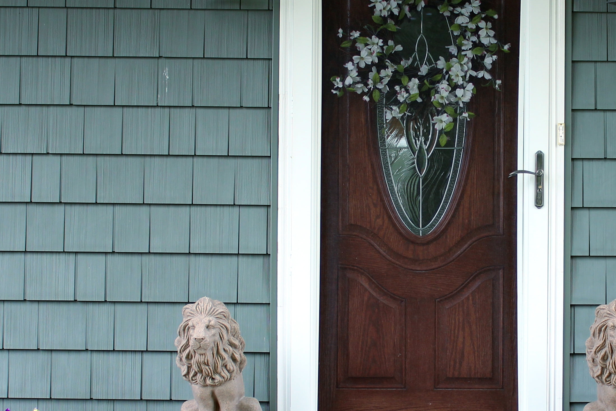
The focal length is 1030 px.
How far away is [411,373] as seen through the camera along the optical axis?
3563 millimetres

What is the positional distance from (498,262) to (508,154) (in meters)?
0.38

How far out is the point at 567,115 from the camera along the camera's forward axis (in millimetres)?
3442

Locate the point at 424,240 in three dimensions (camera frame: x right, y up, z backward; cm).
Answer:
(41, -12, -357)

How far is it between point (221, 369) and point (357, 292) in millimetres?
715

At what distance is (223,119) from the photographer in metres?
3.57

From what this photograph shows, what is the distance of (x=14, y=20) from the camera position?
366cm

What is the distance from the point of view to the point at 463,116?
11.7 feet

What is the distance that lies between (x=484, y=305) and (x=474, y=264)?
0.48ft

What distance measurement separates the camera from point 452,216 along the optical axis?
356cm

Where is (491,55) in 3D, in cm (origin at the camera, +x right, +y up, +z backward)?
(64, 52, -355)

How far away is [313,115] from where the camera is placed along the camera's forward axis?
356 centimetres

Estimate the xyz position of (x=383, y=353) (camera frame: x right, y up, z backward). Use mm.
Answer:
(267, -520, -3577)

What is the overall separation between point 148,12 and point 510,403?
183cm

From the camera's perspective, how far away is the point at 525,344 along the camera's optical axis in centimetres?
347

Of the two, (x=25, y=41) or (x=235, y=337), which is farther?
(x=25, y=41)

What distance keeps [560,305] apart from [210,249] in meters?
1.20

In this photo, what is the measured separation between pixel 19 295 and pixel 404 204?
134 cm

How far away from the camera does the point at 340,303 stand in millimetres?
3596
